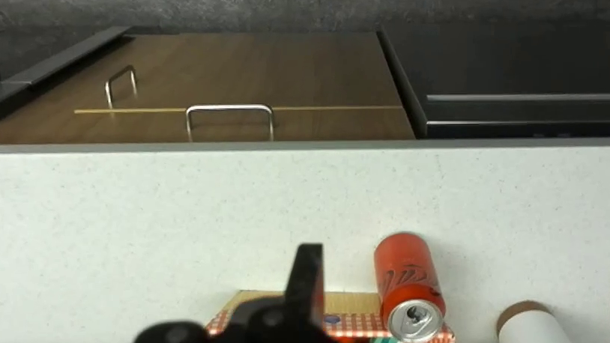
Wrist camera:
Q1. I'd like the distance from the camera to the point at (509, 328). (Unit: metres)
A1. 0.638m

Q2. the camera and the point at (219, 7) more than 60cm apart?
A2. yes

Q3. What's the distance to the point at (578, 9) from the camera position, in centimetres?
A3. 134.2cm

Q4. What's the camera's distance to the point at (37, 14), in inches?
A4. 57.1in

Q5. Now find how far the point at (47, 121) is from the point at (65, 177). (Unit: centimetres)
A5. 17.6cm

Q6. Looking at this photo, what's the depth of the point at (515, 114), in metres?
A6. 0.630m

